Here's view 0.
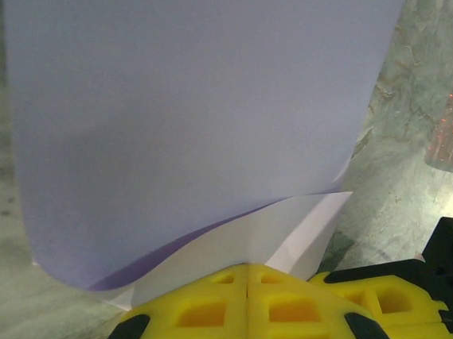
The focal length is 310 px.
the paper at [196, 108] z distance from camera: 6 centimetres
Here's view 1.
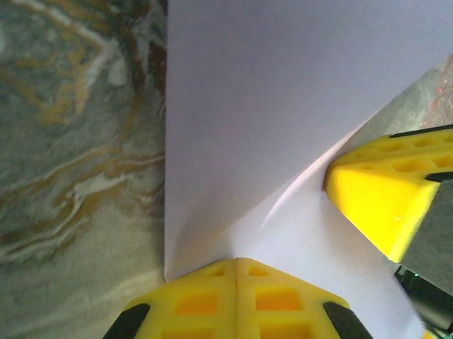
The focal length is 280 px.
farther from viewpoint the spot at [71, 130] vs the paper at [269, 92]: The paper at [269, 92]
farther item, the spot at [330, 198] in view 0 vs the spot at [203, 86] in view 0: The spot at [330, 198] in view 0
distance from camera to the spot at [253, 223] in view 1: 10 centimetres
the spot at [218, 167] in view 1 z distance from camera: 8 centimetres
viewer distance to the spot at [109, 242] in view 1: 6 centimetres
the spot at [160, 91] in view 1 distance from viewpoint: 6 centimetres
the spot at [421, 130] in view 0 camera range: 17 centimetres
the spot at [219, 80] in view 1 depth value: 7 centimetres
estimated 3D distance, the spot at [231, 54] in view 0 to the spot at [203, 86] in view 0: 1 centimetre
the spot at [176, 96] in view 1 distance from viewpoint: 6 centimetres
